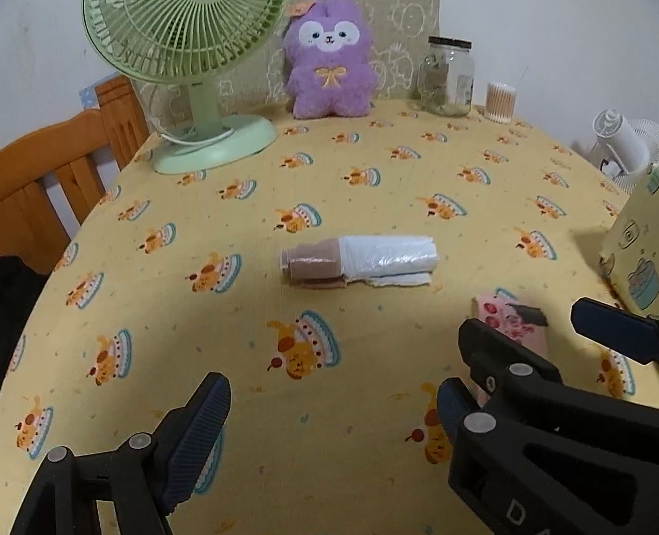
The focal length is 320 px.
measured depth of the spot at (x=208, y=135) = 356 millimetres
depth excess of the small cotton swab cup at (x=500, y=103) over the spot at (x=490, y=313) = 295 millimetres
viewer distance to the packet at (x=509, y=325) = 146 millimetres
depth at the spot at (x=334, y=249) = 181 millimetres
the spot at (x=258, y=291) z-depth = 184 millimetres
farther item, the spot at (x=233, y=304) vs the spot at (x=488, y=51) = The spot at (x=488, y=51)
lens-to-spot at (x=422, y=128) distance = 404 millimetres
